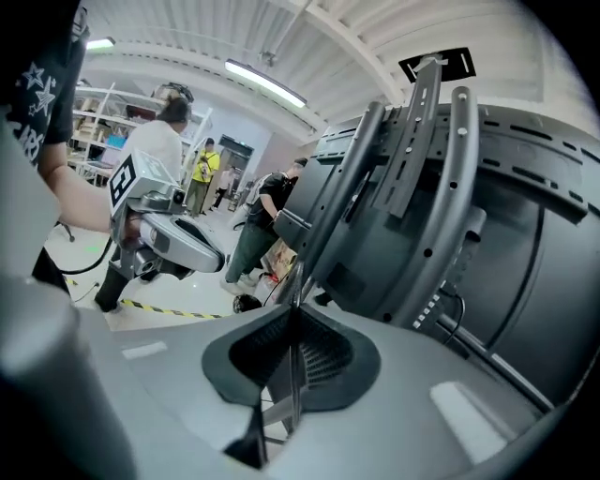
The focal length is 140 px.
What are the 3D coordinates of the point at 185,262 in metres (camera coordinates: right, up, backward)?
(-0.119, -0.027, -0.122)

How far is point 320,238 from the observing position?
0.297 meters

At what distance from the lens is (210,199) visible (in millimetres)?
3466

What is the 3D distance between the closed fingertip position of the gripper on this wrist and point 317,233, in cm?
20.3

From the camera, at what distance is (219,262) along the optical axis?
0.141 meters

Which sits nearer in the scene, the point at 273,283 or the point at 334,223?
the point at 334,223

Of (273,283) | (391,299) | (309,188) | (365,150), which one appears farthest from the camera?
(273,283)

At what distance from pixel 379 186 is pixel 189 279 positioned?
175.7 cm

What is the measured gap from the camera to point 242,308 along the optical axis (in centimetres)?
99.1

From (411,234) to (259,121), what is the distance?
10.647 ft

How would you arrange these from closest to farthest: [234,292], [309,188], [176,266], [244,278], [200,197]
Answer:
[176,266], [309,188], [234,292], [244,278], [200,197]

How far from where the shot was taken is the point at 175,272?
0.139 metres

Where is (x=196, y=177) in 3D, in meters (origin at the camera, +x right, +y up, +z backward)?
(-1.987, 1.137, -2.253)

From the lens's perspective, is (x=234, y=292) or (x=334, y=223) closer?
(x=334, y=223)

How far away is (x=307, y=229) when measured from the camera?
0.499 meters

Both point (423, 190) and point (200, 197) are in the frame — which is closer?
point (423, 190)

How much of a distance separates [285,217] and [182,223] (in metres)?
0.496

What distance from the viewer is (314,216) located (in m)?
0.504

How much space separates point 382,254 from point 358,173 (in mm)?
177

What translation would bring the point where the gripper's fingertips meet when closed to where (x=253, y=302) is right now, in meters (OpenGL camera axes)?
(-0.387, -0.515, -1.012)

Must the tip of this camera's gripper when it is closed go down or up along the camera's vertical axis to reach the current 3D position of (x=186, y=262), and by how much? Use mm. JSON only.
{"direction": "up", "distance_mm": 25}

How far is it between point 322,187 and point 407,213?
343 millimetres

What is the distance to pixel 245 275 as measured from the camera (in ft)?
5.642

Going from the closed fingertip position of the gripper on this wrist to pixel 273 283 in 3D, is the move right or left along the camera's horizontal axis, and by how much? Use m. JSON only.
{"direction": "left", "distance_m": 0.224}

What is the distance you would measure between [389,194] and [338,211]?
106 millimetres

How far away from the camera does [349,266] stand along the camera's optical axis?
309 millimetres

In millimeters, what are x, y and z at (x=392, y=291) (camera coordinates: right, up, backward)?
(166, -98, -217)
